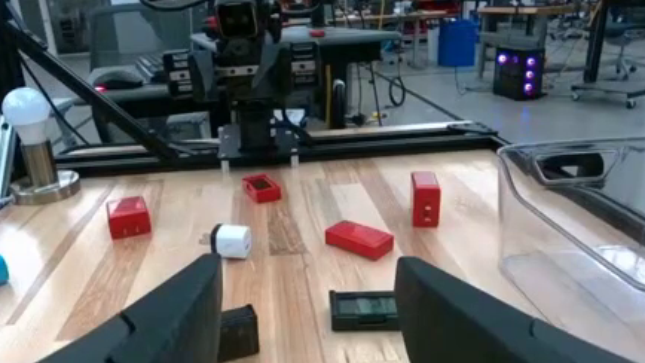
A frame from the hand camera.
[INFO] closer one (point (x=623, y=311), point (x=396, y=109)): point (x=623, y=311)
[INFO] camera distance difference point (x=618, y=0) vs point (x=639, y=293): 3.939 metres
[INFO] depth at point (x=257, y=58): 0.557 metres
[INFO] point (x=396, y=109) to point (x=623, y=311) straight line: 3.727 metres
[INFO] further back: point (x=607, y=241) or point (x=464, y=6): point (x=464, y=6)
